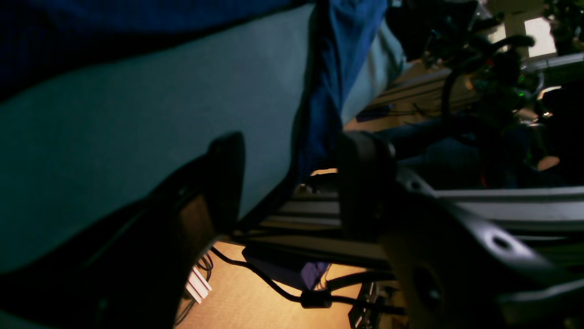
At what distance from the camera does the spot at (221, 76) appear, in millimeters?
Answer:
Depth: 155 mm.
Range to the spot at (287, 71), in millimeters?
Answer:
Approximately 205 mm.
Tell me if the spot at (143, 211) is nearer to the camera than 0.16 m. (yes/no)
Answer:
yes
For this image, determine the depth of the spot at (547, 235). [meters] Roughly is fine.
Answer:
That's 0.15 m.
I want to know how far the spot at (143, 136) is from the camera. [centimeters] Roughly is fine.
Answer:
The spot at (143, 136) sits about 12 cm away.
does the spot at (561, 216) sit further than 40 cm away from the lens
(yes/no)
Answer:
no
